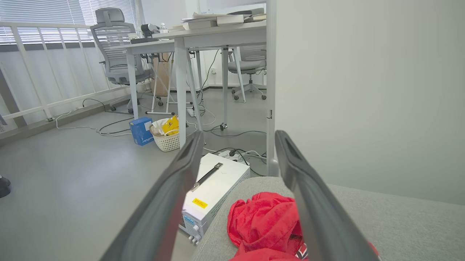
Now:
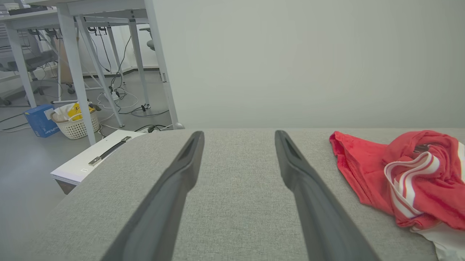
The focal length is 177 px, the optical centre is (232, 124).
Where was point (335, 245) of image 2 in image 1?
on the gripper
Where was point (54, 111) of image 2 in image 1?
[152, 123]
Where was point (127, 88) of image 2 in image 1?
[205, 105]
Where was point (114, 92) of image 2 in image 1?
[195, 109]
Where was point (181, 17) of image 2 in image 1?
[306, 54]
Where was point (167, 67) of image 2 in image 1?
[276, 104]
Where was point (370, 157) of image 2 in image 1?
out of view
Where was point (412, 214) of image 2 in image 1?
out of view
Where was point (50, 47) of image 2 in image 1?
[150, 66]
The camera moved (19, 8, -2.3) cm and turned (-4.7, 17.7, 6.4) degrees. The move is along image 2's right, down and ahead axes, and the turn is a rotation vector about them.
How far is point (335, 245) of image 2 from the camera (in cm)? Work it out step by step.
Match in image 1: it moves with the camera, so can't triangulate
Estimated depth ≈ 5.0 cm
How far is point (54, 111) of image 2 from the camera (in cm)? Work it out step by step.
Match in image 1: (152, 123)
Lens distortion: too large to triangulate
Estimated depth ≈ 120.1 cm
